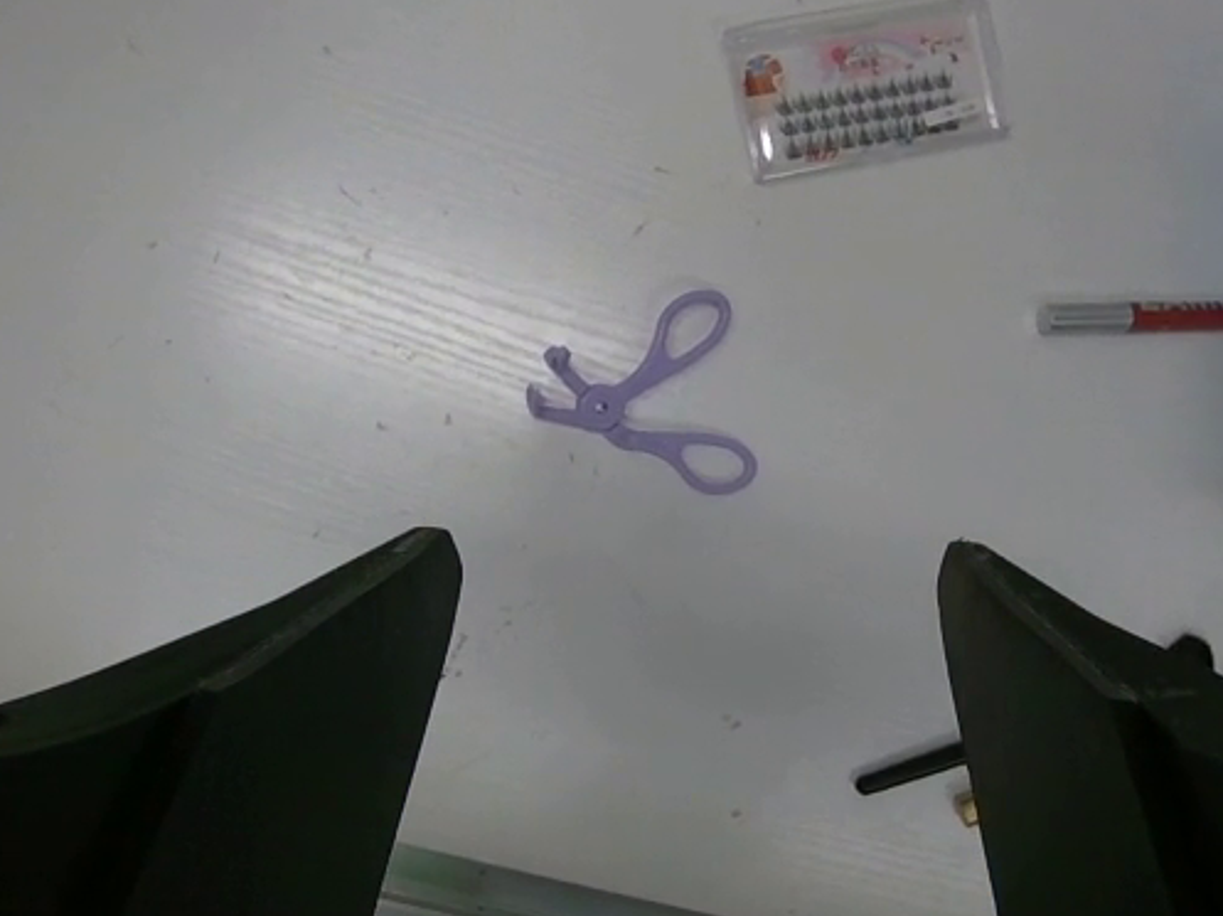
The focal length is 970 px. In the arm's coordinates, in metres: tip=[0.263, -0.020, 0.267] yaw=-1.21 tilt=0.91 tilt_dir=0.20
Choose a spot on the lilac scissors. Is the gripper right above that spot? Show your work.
Lilac scissors: at (601, 402)
Spot straight below the gripper: (599, 494)
Error right in the image ≈ 0.001 m
Error up in the image ≈ 0.038 m
Image right, in the arm's axes = (cos(yaw), sin(yaw)) = (cos(-1.21), sin(-1.21)) = (0.353, -0.936)
Image up, in the arm's axes = (-sin(yaw), cos(yaw)) = (0.936, 0.353)
Move = error right · image right + error up · image up = 0.001 · (0.353, -0.936) + 0.038 · (0.936, 0.353) = (0.036, 0.012) m
New position = tip + move = (0.263, -0.020) + (0.036, 0.012) = (0.299, -0.008) m
Distance to move = √(0.036² + 0.012²) = 0.038 m
Lined up (within 0.02 m)? 0.038 ≥ 0.02, so no
